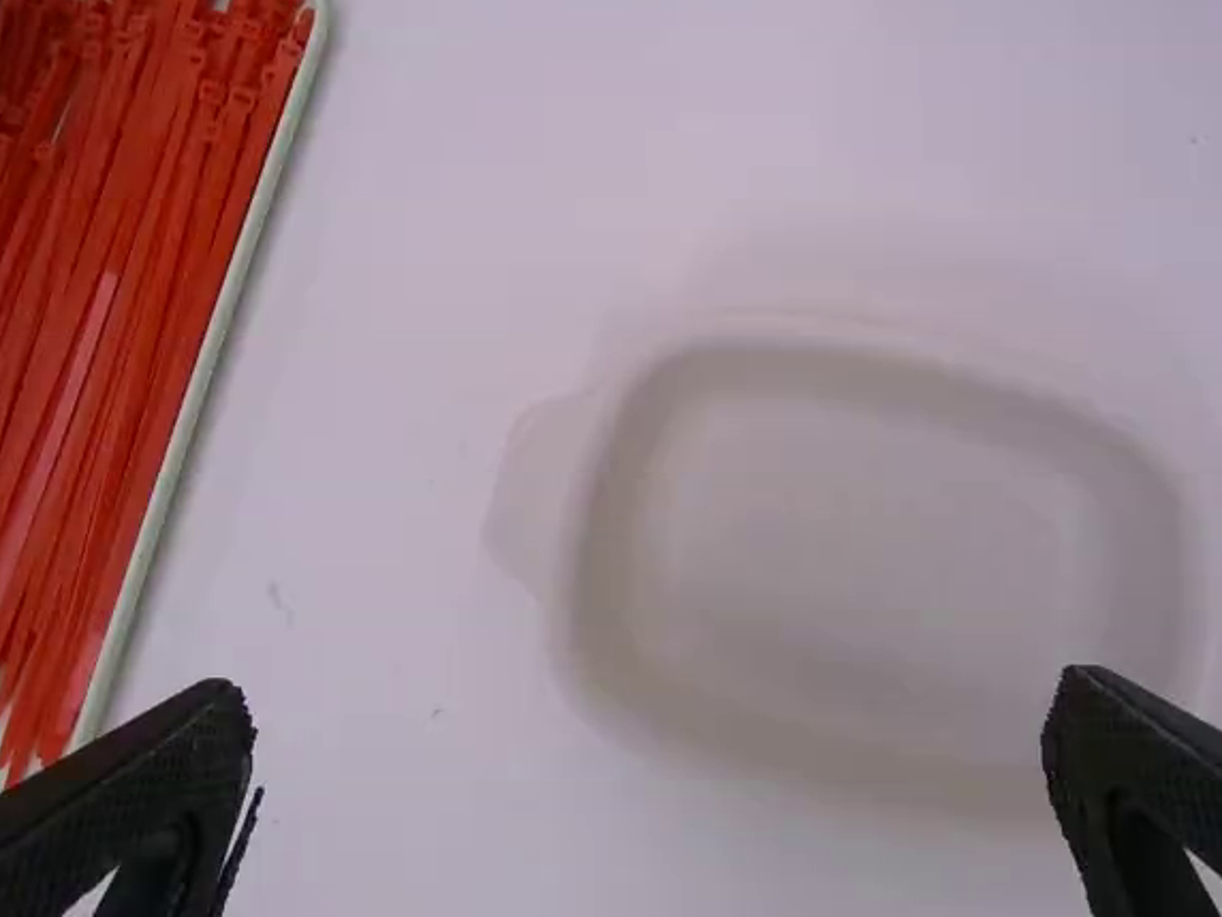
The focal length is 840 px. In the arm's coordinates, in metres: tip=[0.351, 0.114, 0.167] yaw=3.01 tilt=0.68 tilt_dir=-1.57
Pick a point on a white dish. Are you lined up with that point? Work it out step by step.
White dish: at (879, 554)
Going straight down, the gripper lands at: (718, 638)
Offset right in the image ≈ 0.056 m
Offset up in the image ≈ 0.028 m
Image right, in the arm's axes = (cos(yaw), sin(yaw)) = (cos(3.01), sin(3.01)) = (-0.991, 0.131)
Image up, in the arm's axes = (-sin(yaw), cos(yaw)) = (-0.131, -0.991)
Move = offset right * image right + offset up * image up = 0.056 * (-0.991, 0.131) + 0.028 * (-0.131, -0.991) = (-0.059, -0.020) m
Goal = tip + move = (0.351, 0.114) + (-0.059, -0.020) = (0.292, 0.094) m
Length of the move = sqrt((-0.059)^2 + (-0.020)^2) = 0.062 m
Lined up (within 0.02 m)? 0.062 >= 0.02, so no
